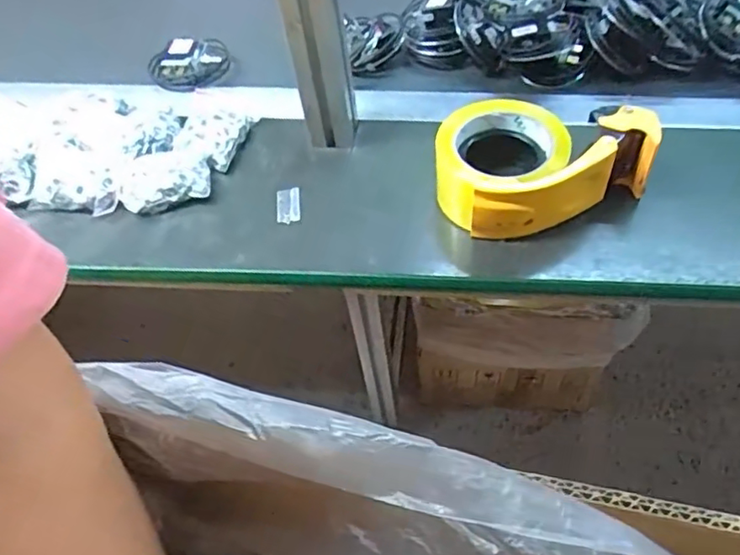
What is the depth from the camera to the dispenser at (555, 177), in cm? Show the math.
Edge pixels: (434, 160), (654, 160)
Actual span across the view ≈ 18.5 cm
Span in the image = 654 - 434 = 220 px
Focal length ≈ 600 px
Distance from the camera = focal length * actual span / span in the image = 600 * 18.5 / 220 = 50.5 cm
